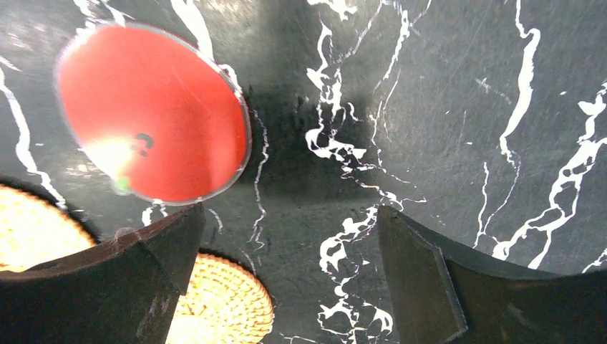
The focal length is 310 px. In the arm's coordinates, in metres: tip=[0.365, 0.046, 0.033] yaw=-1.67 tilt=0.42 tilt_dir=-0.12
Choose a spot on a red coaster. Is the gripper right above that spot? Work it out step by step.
Red coaster: pixel (154, 107)
Where the gripper would land: (288, 193)
Error right in the image ≈ -0.060 m
Error up in the image ≈ 0.047 m
Image right, in the arm's axes = (cos(yaw), sin(yaw)) = (cos(-1.67), sin(-1.67)) = (-0.099, -0.995)
Image up, in the arm's axes = (-sin(yaw), cos(yaw)) = (0.995, -0.099)
Move = error right * image right + error up * image up = -0.060 * (-0.099, -0.995) + 0.047 * (0.995, -0.099) = (0.053, 0.055) m
Target = tip + move = (0.365, 0.046) + (0.053, 0.055) = (0.418, 0.101) m
Distance to move = sqrt(0.053^2 + 0.055^2) = 0.076 m
Lined up (within 0.02 m)? 0.076 >= 0.02, so no
